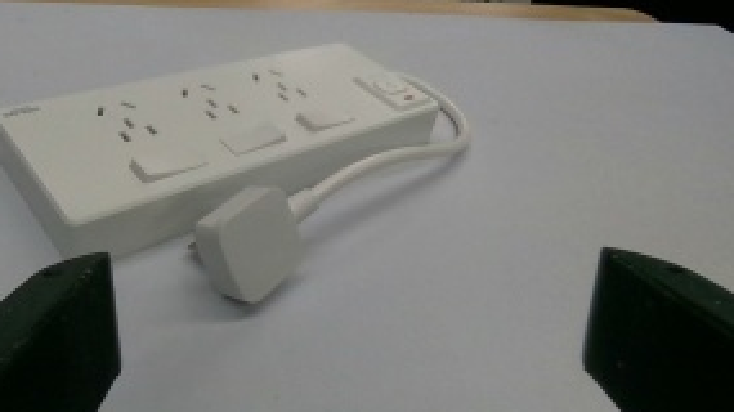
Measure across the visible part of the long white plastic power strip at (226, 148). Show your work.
True size: about 22.0 cm
Edge pixels: (18, 190), (440, 106)
Apparent size = sqrt((440 - 18)^2 + (190 - 106)^2) = 430 px
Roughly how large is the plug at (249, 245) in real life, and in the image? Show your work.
True size: about 3.9 cm
Edge pixels: (209, 276), (292, 214)
Apparent size = sqrt((292 - 209)^2 + (276 - 214)^2) = 104 px
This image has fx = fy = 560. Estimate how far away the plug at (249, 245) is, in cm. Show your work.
Depth = focal length * true size / apparent size = 560 * 3.9 / 104 = 21.0 cm
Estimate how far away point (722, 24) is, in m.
1.07
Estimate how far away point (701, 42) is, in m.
0.57
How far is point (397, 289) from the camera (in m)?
0.24
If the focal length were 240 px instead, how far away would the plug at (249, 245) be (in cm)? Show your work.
Depth = focal length * true size / apparent size = 240 * 3.9 / 104 = 9.0 cm
